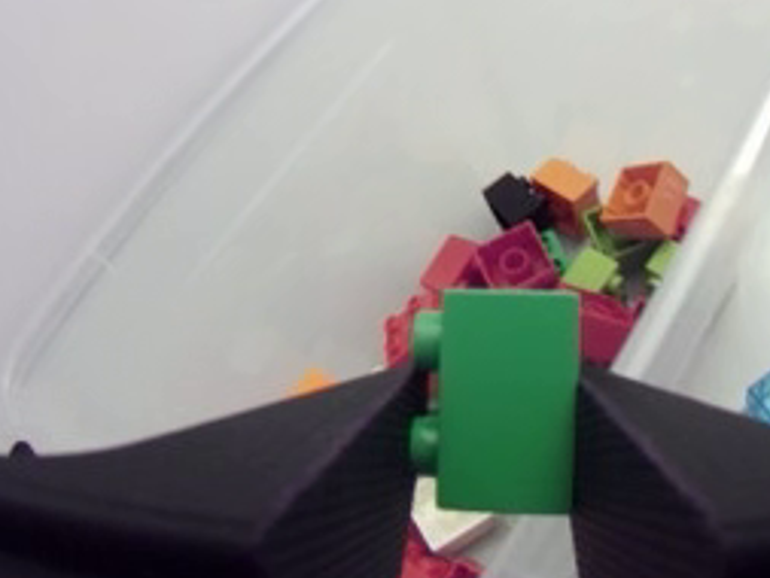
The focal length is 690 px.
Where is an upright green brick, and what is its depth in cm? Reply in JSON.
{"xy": [506, 403], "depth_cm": 9.6}
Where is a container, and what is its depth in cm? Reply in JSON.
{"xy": [458, 62], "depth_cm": 32.9}
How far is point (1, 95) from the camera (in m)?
0.38
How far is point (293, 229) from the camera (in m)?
0.28
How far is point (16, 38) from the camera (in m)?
0.38
